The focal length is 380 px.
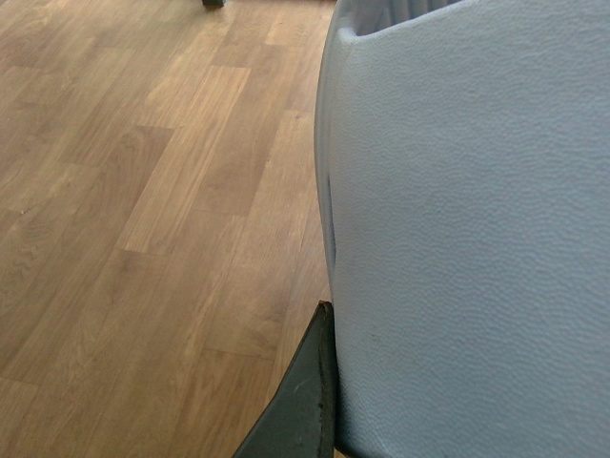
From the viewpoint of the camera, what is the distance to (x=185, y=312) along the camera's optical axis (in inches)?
21.93

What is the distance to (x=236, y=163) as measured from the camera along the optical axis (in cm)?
70.9

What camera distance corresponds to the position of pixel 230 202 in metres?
0.661

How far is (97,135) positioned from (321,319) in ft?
2.785

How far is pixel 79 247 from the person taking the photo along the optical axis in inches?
24.89

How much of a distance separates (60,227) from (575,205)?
29.81 inches

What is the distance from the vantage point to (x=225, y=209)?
25.73 inches

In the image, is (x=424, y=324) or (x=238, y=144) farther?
(x=238, y=144)

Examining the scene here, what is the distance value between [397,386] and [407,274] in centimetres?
2.0

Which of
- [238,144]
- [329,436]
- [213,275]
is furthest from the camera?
[238,144]

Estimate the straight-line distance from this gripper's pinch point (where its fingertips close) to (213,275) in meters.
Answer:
0.508

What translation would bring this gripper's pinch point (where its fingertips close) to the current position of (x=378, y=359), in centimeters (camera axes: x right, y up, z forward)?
(0.6, -0.3, -2.7)

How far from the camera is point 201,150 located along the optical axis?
733mm

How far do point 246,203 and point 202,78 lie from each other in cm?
37.0

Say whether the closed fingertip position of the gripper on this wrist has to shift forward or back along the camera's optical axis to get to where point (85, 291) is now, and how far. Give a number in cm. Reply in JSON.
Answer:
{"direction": "forward", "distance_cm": 48.6}

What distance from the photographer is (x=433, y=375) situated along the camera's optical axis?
67 mm

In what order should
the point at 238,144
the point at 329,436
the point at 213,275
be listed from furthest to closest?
the point at 238,144
the point at 213,275
the point at 329,436

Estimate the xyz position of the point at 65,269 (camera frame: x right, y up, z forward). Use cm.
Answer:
(-38.8, -5.7, 61.2)

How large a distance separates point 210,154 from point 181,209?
13.2 cm

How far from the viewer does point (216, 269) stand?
0.592m

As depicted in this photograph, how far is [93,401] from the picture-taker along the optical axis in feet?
1.651

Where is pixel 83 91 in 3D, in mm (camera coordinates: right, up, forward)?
(-498, 322, 848)

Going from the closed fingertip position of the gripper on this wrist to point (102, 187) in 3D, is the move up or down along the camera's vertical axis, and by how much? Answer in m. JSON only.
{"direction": "up", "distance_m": 0.108}

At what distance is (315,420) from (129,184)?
0.727 metres

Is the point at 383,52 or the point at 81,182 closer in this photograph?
the point at 383,52

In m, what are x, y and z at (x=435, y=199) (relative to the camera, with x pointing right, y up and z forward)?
(0.022, 0.006, 0.065)
